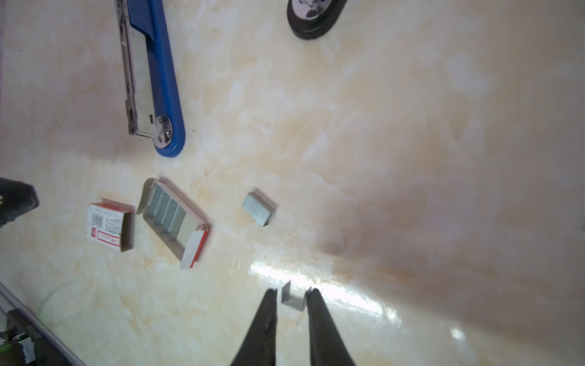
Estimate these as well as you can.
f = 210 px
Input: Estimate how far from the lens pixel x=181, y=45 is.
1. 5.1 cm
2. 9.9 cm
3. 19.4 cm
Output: 3
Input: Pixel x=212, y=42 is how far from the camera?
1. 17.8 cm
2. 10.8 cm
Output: 1
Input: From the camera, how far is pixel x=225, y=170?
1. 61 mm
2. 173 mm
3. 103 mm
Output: 2
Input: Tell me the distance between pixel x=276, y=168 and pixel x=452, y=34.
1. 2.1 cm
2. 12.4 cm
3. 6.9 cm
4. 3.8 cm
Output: 2
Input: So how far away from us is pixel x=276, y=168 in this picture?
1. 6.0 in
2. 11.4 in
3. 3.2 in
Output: 1
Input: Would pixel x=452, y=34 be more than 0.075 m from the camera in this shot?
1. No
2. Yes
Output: 2
